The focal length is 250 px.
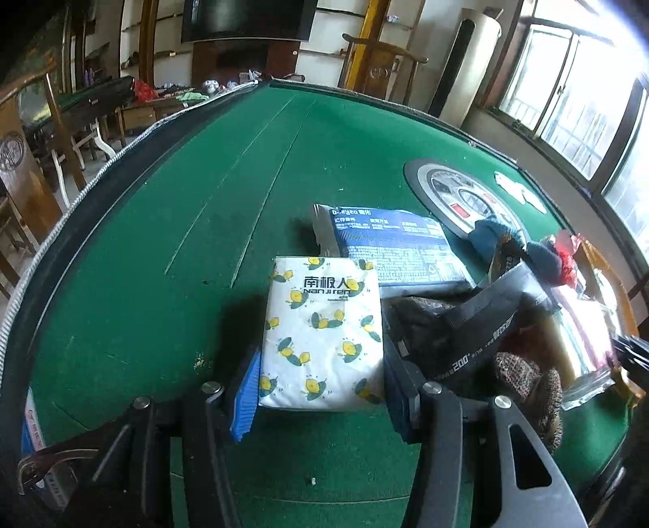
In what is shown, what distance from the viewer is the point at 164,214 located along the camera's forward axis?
0.164 m

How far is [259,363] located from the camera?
0.093 m

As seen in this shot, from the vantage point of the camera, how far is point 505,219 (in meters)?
0.291

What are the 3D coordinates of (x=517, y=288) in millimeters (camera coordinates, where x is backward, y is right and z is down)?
(-119, 120, 9)

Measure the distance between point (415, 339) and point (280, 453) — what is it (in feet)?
0.304

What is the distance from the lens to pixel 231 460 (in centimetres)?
8.3

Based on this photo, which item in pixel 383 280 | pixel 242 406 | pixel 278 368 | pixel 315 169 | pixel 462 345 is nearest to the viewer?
pixel 242 406

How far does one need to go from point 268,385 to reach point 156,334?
0.238 ft

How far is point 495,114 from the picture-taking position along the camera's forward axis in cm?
140.9

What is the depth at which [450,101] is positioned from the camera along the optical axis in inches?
60.70

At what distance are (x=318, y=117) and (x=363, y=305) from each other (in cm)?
38.5

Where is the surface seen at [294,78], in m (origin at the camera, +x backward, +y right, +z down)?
(-1.917, -0.268, -1.939)

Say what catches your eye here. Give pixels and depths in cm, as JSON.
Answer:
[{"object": "blue packet", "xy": [390, 248], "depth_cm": 15.8}, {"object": "green table", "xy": [162, 244], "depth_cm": 14.7}]

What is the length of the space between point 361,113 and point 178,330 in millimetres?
516

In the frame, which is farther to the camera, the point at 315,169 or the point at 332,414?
the point at 315,169

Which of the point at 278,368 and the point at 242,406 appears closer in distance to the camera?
the point at 242,406

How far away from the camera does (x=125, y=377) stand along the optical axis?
0.297ft

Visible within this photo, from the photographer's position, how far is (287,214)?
190 millimetres
